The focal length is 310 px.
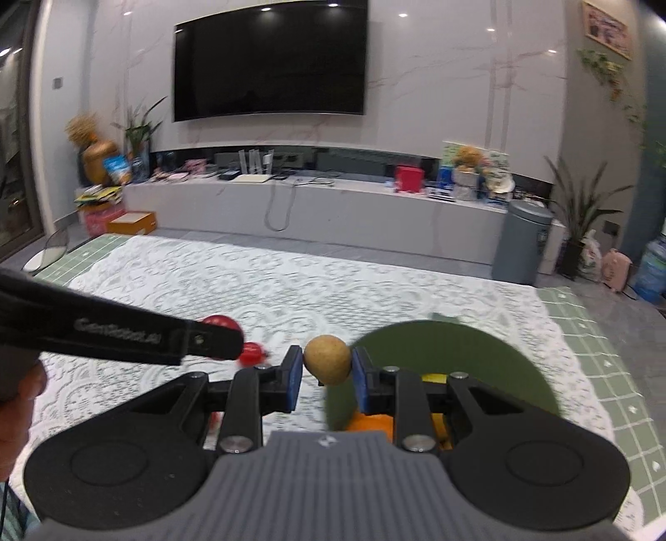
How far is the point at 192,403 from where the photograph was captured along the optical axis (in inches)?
2.82

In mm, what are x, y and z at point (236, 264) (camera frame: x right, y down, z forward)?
(-167, -29, 550)

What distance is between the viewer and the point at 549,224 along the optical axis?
114.4 cm

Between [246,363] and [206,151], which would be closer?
[246,363]

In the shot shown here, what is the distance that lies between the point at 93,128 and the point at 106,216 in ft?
2.837

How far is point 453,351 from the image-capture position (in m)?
0.281

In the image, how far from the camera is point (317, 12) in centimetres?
119.9

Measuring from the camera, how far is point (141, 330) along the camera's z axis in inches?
3.70

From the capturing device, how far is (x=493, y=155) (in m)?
1.465

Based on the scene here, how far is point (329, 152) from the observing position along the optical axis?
1.721m

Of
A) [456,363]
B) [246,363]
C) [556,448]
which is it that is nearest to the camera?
[556,448]

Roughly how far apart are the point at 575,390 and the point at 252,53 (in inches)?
75.80

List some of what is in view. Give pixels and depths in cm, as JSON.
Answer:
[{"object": "green bowl", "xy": [479, 358], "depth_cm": 26.9}, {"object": "tan fruit", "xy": [327, 359], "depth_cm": 13.7}]

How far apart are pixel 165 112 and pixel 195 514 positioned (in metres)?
2.305

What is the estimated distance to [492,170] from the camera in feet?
4.836

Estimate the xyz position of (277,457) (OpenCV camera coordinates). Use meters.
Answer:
(-0.010, 0.034, 0.052)

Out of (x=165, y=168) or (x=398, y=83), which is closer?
(x=398, y=83)

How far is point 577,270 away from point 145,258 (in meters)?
2.047
